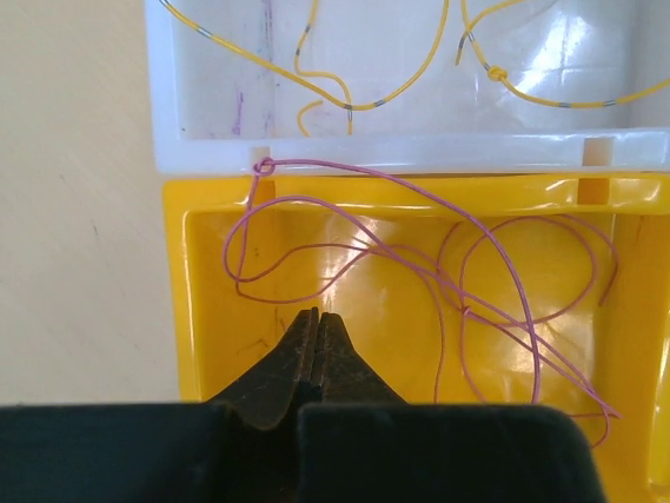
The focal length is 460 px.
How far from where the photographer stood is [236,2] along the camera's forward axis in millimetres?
166

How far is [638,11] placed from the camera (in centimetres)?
16.9

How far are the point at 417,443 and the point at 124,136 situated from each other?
9.39 inches

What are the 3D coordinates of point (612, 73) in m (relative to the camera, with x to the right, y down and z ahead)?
(0.105, -0.067, 0.174)

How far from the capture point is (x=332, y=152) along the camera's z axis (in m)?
0.13

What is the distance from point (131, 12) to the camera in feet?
0.72

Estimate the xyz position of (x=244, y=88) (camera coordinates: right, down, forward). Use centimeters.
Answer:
(-3.3, -5.9, 17.0)

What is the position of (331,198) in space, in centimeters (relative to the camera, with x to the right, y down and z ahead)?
(-0.1, -1.5, 13.1)

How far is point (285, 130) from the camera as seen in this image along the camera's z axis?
206mm

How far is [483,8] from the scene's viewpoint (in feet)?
0.59

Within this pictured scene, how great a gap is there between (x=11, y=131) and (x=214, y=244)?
0.572ft

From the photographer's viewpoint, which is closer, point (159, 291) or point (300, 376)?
point (300, 376)

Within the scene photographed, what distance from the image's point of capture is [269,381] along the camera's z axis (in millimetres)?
88

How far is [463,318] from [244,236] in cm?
10.2

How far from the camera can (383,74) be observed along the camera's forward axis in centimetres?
19.4

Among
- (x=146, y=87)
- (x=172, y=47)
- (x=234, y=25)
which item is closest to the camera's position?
(x=172, y=47)

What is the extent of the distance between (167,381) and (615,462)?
0.21 metres

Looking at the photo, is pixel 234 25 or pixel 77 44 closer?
pixel 234 25

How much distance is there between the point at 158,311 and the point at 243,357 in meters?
0.09

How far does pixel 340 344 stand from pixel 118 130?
0.599 ft

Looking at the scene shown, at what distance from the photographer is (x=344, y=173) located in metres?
0.13

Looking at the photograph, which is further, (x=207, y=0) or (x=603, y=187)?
(x=207, y=0)

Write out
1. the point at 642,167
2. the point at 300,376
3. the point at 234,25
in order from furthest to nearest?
1. the point at 234,25
2. the point at 642,167
3. the point at 300,376
